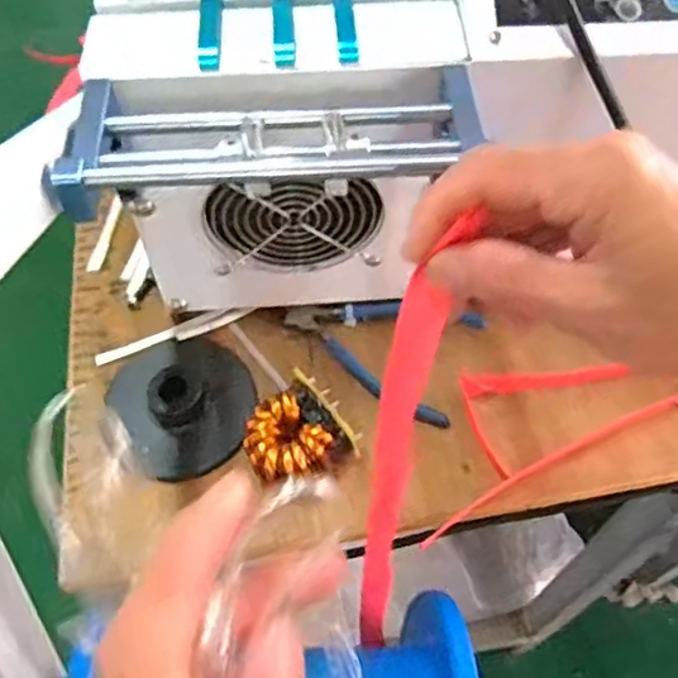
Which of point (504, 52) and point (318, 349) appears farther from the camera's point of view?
point (318, 349)

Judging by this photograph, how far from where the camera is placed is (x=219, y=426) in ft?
1.701

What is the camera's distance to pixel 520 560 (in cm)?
125.9

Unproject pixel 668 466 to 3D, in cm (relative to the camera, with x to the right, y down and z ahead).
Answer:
(22.5, 8.5, 50.8)

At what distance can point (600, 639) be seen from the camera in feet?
4.357

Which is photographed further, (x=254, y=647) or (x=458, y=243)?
(x=458, y=243)

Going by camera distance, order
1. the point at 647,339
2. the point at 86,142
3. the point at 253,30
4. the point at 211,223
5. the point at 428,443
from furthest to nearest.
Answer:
the point at 428,443 > the point at 211,223 > the point at 253,30 > the point at 86,142 > the point at 647,339

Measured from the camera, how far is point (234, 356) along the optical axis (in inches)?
21.49

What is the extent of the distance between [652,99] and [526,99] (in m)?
0.091

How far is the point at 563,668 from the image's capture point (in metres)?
1.315

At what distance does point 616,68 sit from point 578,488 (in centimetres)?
27.2

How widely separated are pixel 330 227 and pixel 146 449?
195 millimetres

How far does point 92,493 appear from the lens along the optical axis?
50.2 cm

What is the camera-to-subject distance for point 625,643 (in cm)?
131.9

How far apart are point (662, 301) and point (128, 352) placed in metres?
0.414

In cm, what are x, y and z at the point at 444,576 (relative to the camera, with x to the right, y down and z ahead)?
(17.0, 37.6, 122.3)

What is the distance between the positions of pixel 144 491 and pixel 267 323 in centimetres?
14.7

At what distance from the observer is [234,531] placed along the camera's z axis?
18.4cm

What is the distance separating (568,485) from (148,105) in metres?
0.358

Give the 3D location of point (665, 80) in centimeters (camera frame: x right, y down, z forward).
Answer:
(19.0, -15.1, 41.1)

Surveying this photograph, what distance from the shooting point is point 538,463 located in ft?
1.646

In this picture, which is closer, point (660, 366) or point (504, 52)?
point (660, 366)

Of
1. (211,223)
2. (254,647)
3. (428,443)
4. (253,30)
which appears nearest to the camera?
(254,647)
